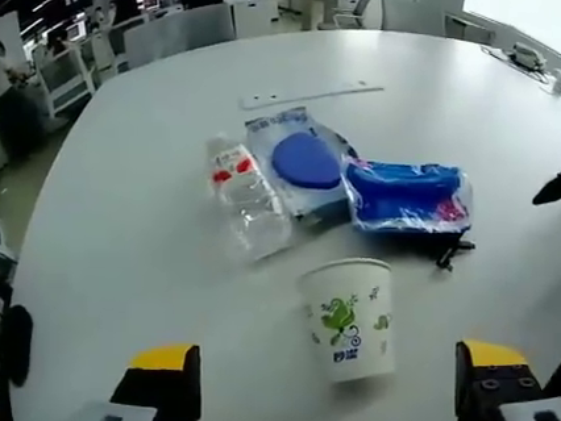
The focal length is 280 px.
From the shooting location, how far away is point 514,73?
2.455 ft

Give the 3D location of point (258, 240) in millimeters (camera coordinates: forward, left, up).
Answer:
(269, 21, -28)

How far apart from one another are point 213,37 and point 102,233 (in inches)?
36.75

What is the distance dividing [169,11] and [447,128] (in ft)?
10.872

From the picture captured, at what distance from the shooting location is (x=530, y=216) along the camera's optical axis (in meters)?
0.267

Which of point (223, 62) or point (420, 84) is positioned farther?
point (223, 62)

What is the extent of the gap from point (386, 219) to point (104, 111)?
27.98 inches

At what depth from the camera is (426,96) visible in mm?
498

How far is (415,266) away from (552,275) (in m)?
0.194

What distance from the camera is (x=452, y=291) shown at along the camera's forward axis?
0.219 metres

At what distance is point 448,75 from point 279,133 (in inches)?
22.72

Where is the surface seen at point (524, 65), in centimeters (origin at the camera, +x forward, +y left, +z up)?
(87.8, -122.1, 81.0)

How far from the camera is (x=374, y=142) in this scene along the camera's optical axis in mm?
382

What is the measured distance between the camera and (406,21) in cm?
114.4

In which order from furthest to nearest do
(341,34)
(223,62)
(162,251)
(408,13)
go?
1. (408,13)
2. (341,34)
3. (223,62)
4. (162,251)

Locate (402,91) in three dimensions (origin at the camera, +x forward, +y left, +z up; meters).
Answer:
(0.511, -0.247, 0.258)

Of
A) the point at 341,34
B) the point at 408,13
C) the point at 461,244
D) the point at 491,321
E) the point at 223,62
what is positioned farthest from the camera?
the point at 408,13

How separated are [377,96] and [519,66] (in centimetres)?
117.8

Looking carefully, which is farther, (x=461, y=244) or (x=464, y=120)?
(x=464, y=120)

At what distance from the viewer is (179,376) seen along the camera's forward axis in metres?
0.087

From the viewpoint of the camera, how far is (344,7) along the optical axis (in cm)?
262.9

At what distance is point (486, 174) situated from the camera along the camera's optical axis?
0.327 m

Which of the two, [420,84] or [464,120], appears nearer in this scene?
[464,120]
